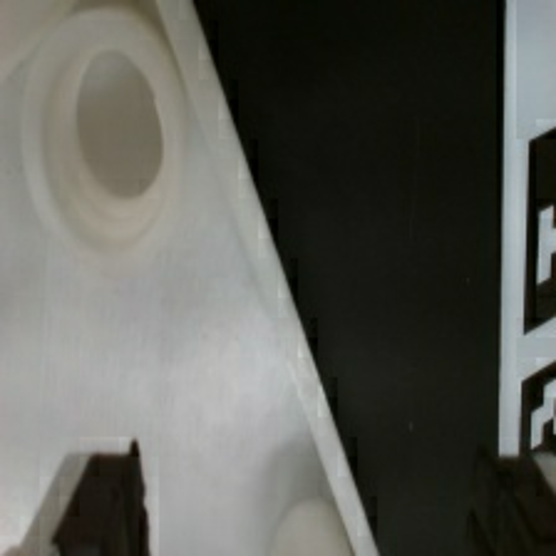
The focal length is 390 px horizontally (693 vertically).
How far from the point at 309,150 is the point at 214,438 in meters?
0.06

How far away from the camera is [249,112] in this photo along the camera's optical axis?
121 mm

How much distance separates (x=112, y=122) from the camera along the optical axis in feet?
0.34

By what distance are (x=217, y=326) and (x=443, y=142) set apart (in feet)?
0.28

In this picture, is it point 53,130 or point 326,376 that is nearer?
point 53,130

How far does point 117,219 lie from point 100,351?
0.03 meters

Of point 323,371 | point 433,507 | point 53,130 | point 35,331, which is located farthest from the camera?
point 433,507

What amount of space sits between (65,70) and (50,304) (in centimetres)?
4.5

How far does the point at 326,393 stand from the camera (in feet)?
0.49

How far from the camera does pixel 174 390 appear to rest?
0.423 feet

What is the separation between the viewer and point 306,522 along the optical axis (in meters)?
0.14

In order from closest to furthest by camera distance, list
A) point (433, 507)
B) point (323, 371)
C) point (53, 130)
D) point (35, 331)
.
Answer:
point (53, 130) → point (35, 331) → point (323, 371) → point (433, 507)

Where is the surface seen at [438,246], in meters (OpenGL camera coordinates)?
(0.059, 0.006, -0.147)

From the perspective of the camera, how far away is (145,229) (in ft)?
0.31

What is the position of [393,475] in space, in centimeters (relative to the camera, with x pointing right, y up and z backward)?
(4.7, -4.8, -16.6)

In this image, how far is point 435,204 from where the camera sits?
14.3 cm

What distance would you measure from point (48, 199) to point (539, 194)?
0.17m

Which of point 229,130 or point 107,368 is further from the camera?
point 107,368

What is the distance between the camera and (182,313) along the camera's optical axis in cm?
12.4

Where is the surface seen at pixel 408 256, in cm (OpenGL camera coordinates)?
(4.7, 0.3, -14.5)

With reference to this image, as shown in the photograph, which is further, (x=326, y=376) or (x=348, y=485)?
(x=326, y=376)

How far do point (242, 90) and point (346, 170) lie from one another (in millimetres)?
38

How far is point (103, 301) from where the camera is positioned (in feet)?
0.38
